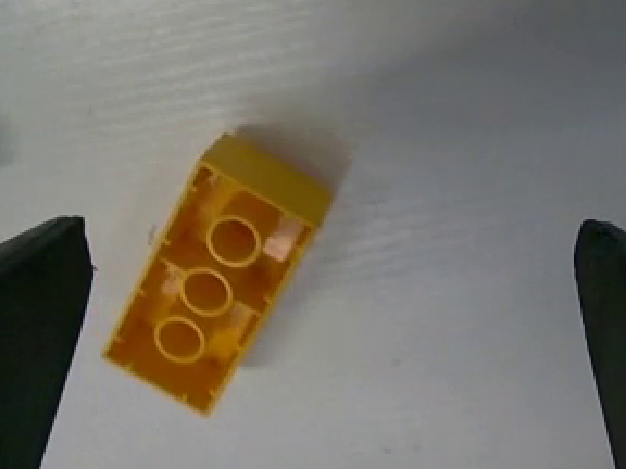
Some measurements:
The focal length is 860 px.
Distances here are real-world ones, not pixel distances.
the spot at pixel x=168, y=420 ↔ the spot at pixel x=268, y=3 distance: 12.5cm.
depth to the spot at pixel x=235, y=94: 20.8cm.
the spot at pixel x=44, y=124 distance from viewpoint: 22.3cm.
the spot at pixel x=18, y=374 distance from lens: 12.6cm.
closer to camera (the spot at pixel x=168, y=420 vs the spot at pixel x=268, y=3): The spot at pixel x=268, y=3.
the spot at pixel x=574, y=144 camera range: 19.4cm.
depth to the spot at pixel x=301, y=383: 23.9cm.
